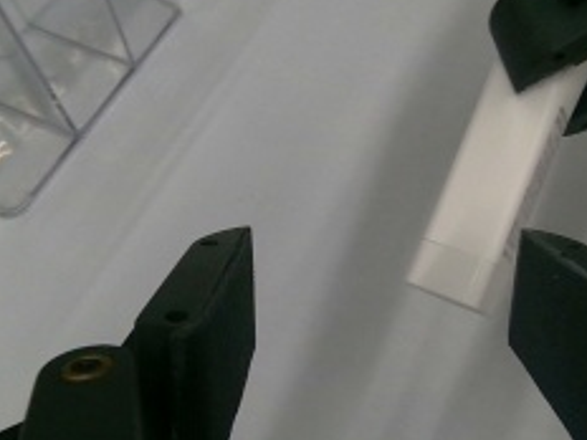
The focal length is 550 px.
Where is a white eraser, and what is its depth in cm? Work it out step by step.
Pixel: (461, 266)
Edge pixels: (459, 156), (536, 187)
Size in the image = √((536 − 459)² + (187 − 156)²) = 83 px
Real size ≈ 2.0 cm
Depth = focal length × real size ÷ size in the image = 550 × 2.0 ÷ 83 = 13.3 cm
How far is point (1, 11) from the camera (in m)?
0.170
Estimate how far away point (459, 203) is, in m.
0.134
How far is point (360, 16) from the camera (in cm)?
26.5
